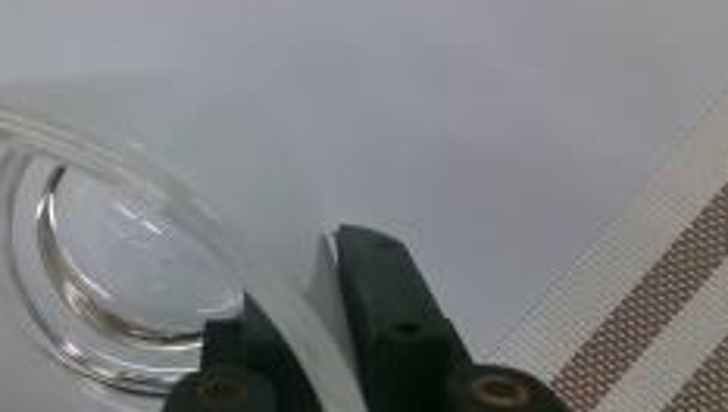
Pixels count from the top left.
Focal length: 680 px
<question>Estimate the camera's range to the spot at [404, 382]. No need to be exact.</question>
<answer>8 cm</answer>
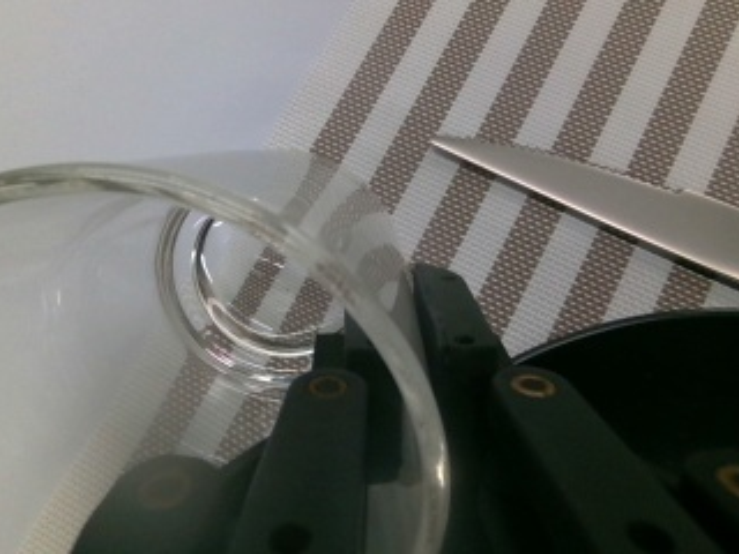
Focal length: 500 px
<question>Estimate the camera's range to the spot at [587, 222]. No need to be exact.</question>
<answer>15 cm</answer>
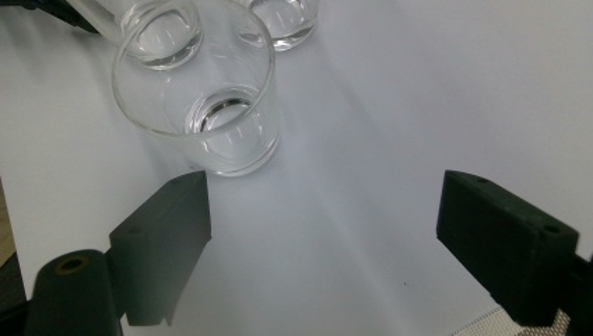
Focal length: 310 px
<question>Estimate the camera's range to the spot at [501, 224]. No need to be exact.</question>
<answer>7 cm</answer>
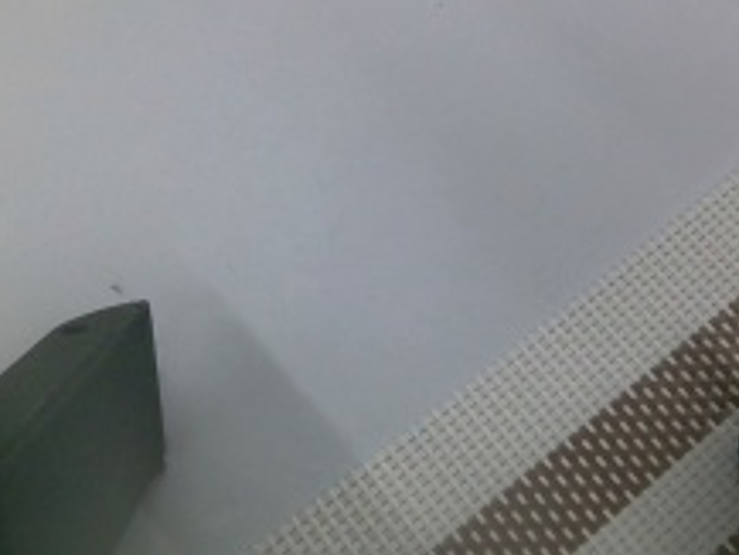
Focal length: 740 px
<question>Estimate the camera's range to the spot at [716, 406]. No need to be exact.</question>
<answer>10 cm</answer>
